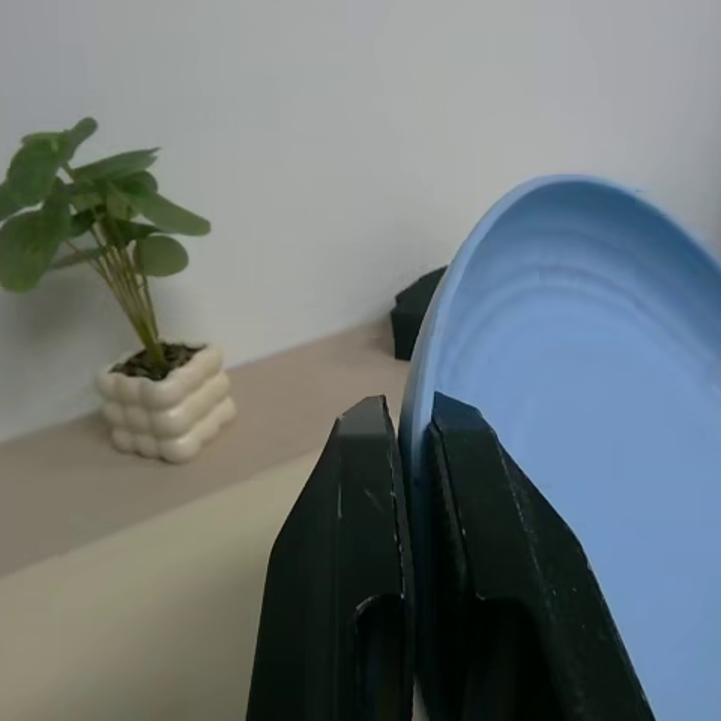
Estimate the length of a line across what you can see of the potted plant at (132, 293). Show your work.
True span ≈ 27.8 cm
Edge pixels: (22, 138), (225, 422)
Apparent span = √((225 − 22)² + (422 − 138)²) = 349 px
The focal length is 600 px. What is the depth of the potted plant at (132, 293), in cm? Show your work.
Depth = focal length × true span ÷ apparent span = 600 × 27.8 ÷ 349 = 47.8 cm
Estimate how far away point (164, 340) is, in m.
0.611
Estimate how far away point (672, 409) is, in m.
0.183
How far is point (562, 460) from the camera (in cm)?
14.5
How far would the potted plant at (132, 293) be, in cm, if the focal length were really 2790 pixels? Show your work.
Depth = focal length × true span ÷ apparent span = 2790 × 27.8 ÷ 349 = 222.2 cm
